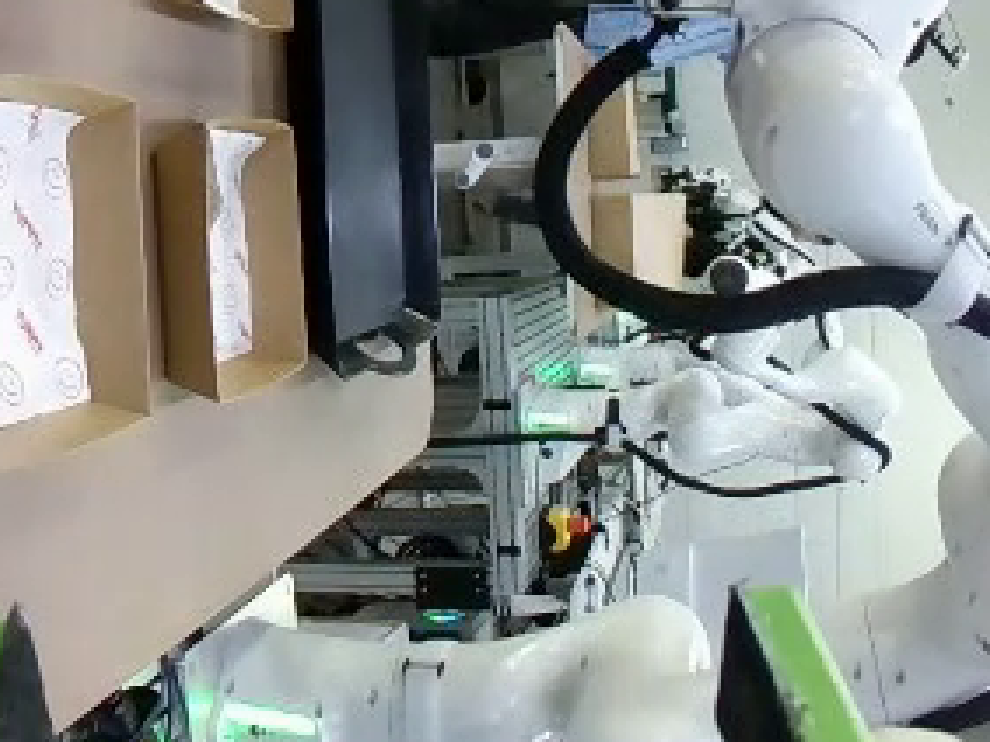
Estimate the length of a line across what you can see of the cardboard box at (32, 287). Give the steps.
Physical size ≈ 15.9 cm
Edges: (24, 80), (39, 461)
Size in pixels = √((39 - 24)² + (461 - 80)²) = 381 px
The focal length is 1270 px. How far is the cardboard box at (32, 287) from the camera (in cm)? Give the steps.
Depth = focal length · physical size / size in pixels = 1270 · 15.9 / 381 = 53.0 cm
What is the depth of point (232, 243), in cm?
72.7
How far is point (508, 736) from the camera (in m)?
0.96
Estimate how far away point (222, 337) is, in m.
0.71
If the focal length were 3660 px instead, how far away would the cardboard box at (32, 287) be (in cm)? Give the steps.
Depth = focal length · physical size / size in pixels = 3660 · 15.9 / 381 = 152.7 cm
